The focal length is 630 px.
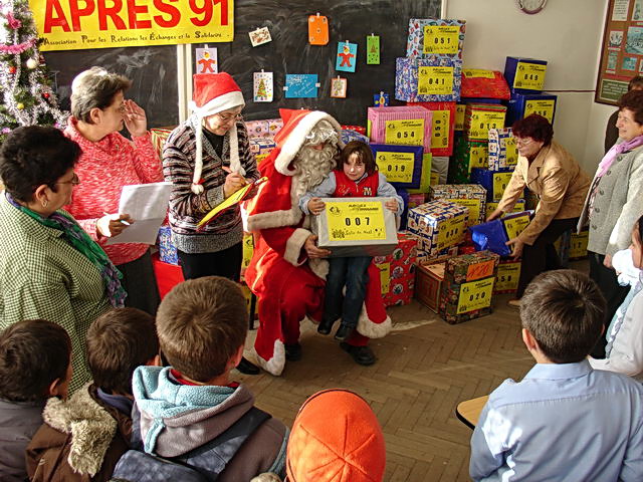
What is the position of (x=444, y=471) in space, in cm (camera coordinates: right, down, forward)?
(59, 111, 303)

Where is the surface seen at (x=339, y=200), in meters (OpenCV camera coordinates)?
(0.10, -0.23, 3.62)

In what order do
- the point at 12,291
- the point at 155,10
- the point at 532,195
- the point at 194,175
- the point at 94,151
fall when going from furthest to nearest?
the point at 532,195, the point at 155,10, the point at 194,175, the point at 94,151, the point at 12,291

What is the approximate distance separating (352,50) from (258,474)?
177 inches

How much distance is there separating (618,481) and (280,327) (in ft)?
7.49

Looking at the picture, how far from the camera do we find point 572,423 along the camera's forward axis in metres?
1.70

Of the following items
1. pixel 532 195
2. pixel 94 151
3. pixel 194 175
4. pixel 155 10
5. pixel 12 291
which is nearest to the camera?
pixel 12 291

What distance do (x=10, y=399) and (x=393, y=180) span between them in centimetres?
376

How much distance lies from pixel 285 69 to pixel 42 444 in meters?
4.10

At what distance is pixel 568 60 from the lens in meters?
6.30

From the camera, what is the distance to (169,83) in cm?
480

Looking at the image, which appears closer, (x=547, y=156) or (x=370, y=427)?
(x=370, y=427)

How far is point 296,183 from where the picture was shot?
3.74 meters

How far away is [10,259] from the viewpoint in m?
2.02

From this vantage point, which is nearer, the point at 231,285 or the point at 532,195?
the point at 231,285

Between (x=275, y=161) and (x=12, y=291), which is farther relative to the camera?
(x=275, y=161)

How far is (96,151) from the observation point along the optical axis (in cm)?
273

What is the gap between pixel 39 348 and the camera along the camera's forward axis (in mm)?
1752

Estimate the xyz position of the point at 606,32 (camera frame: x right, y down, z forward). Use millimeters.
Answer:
(2849, -2085, 6320)

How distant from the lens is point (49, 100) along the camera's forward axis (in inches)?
165

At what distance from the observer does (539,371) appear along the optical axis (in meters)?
1.79

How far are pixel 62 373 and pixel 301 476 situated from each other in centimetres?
87

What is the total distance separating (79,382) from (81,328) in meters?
0.19
